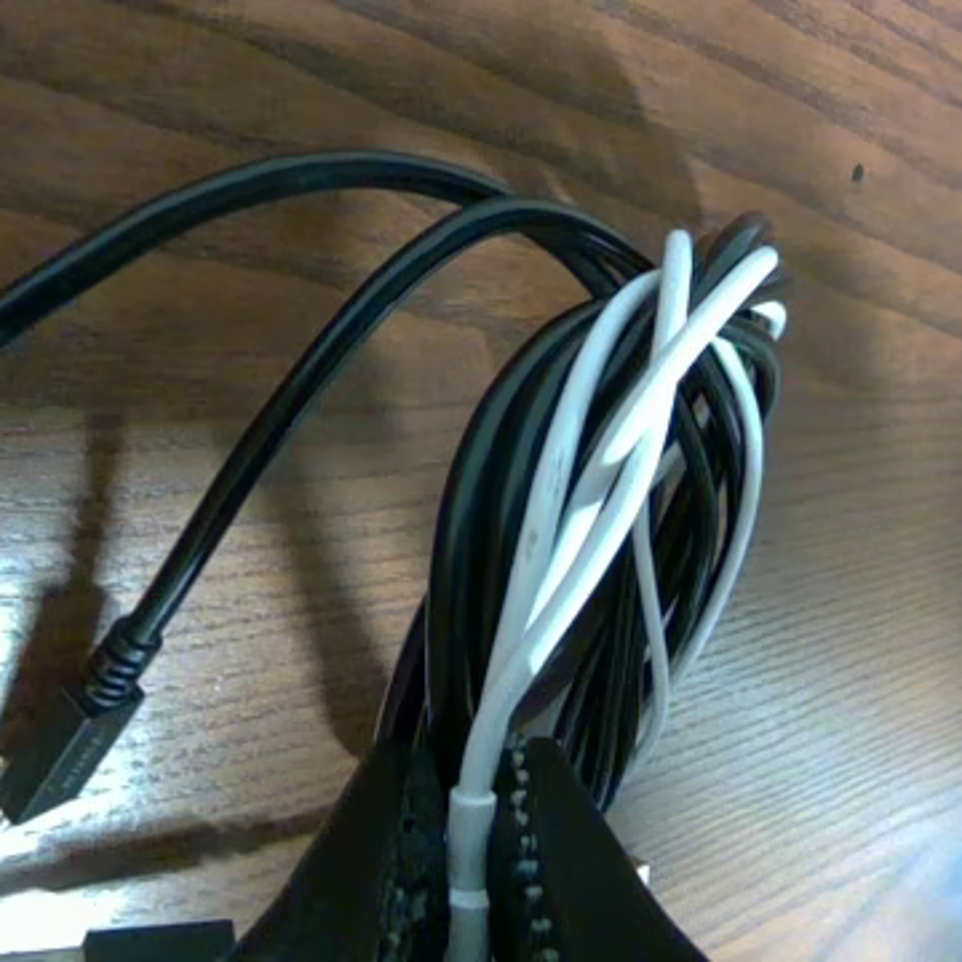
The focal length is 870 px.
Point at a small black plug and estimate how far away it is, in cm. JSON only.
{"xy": [73, 733], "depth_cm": 11.6}
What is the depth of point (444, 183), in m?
0.123
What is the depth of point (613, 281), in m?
0.135
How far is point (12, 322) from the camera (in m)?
0.100
